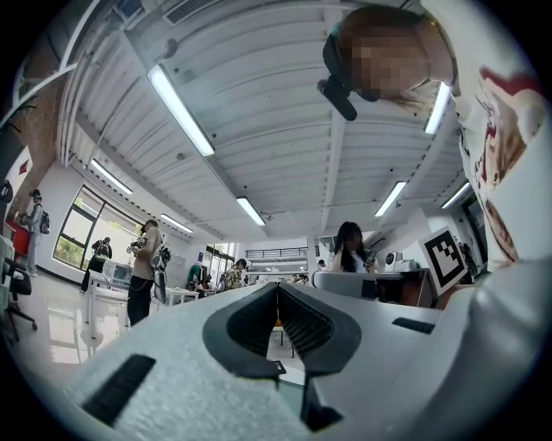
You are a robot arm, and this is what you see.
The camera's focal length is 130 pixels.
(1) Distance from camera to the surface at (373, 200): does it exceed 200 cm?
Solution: yes
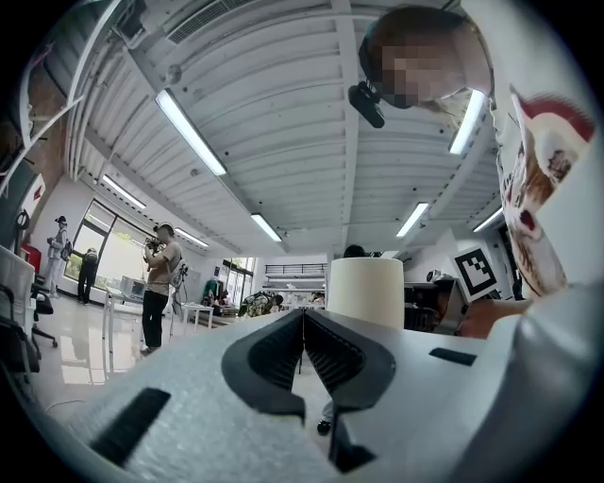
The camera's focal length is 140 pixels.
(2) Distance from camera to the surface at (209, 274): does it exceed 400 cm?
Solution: yes
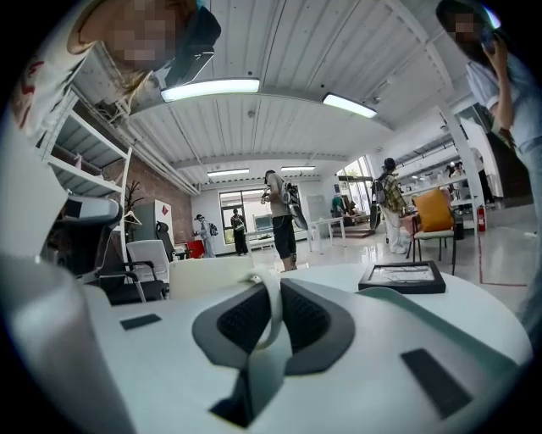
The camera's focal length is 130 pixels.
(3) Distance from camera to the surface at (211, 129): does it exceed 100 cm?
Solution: yes
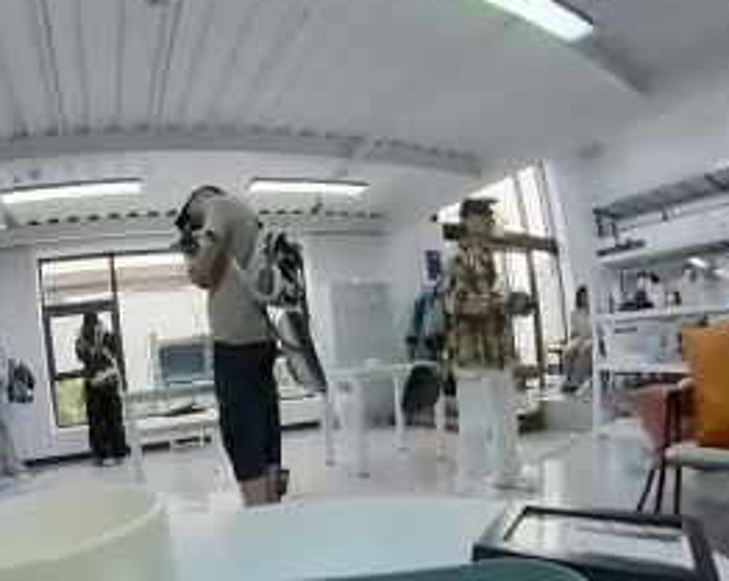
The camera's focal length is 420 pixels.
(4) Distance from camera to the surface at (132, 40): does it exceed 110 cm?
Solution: yes
